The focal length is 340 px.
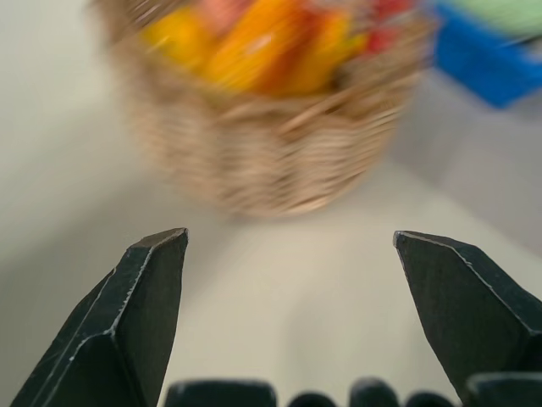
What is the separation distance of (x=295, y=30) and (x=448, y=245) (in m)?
0.146

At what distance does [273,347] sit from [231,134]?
0.117 metres

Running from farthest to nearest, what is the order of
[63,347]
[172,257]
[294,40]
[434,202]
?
[434,202] → [294,40] → [172,257] → [63,347]

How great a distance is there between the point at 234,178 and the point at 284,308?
8.2 cm

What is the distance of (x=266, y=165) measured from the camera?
0.174 m

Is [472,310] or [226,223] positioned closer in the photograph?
[472,310]

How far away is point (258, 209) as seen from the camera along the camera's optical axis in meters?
0.214

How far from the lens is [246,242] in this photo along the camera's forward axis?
217 millimetres

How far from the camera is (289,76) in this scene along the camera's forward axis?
0.181 meters

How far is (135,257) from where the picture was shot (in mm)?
72

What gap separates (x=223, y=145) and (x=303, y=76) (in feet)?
0.203

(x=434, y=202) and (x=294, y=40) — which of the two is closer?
(x=294, y=40)

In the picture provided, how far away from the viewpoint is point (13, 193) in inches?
8.20

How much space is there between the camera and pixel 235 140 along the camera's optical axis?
160mm

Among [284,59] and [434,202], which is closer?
[284,59]

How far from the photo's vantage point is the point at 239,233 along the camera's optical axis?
21.9cm

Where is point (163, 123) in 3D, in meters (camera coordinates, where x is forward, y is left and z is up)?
(0.179, 0.056, 0.044)

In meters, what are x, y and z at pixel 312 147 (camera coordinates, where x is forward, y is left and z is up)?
(0.166, -0.023, 0.028)

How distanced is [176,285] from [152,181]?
15.1 centimetres

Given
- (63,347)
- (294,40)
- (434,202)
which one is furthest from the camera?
(434,202)

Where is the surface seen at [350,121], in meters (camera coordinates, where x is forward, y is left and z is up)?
(0.157, -0.039, 0.039)

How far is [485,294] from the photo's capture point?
0.066 metres
